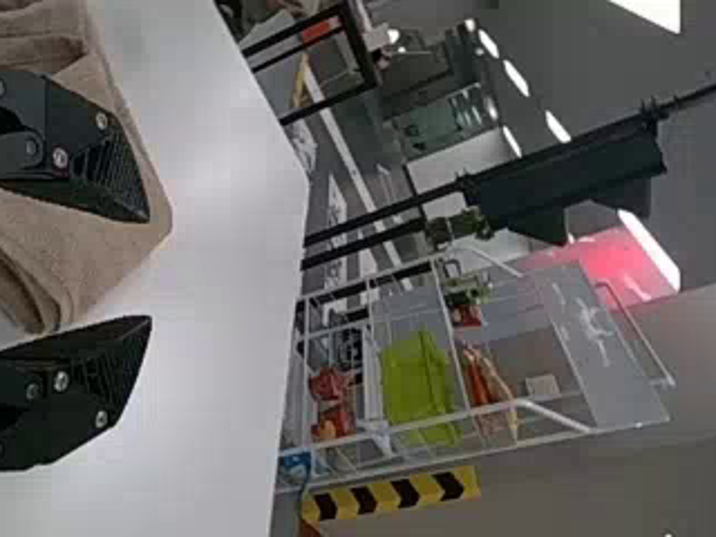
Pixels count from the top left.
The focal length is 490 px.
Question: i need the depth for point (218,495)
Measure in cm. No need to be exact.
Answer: 42

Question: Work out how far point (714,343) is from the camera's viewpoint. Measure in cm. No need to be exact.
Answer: 204

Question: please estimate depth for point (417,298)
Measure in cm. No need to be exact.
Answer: 222

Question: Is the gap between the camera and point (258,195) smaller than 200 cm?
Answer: Yes.

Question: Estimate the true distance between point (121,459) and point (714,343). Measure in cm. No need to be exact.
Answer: 233

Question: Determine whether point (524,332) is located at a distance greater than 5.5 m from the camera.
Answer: No.

